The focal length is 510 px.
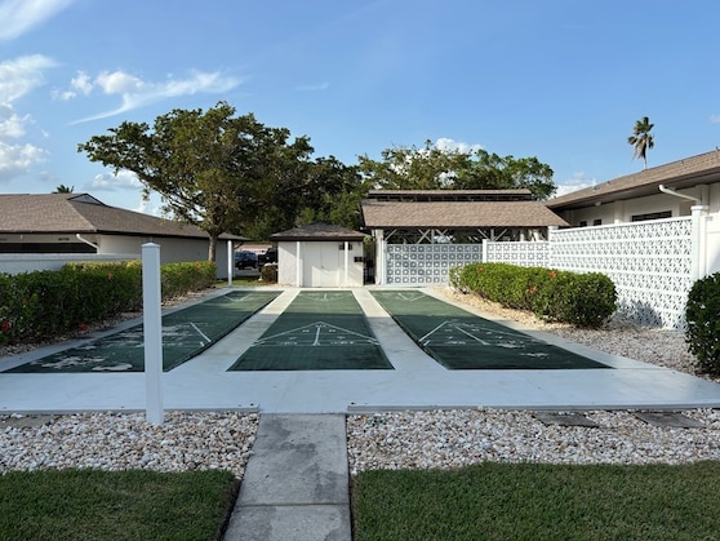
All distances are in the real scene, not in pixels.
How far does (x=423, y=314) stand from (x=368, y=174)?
24.6 m

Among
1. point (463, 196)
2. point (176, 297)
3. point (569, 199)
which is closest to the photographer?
point (176, 297)

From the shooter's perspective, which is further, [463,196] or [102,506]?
[463,196]

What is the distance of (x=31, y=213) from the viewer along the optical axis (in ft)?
77.5

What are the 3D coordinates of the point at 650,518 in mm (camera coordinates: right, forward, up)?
(1733, 3094, -1475)

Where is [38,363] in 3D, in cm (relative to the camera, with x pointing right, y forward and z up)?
(-468, 737, -135)

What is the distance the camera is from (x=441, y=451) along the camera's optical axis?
417 centimetres

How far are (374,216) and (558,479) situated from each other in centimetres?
2022

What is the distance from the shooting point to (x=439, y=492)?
3.38 meters

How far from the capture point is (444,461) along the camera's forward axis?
3993 millimetres

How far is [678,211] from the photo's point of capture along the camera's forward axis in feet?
54.4

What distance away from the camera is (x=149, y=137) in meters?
25.9

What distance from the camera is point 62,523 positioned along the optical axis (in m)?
2.92

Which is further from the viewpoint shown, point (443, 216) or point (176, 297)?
point (443, 216)

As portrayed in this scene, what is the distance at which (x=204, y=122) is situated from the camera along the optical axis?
79.1ft

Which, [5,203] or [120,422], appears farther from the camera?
[5,203]

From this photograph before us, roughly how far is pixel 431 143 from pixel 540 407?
104ft

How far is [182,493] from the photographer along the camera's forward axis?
3322mm

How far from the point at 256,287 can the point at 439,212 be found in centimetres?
927

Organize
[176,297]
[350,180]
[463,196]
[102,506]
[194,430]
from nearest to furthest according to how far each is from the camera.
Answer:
[102,506], [194,430], [176,297], [463,196], [350,180]

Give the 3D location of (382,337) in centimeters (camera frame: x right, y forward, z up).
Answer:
(43, 990, -129)

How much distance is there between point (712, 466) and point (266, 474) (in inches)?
130

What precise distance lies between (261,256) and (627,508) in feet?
139
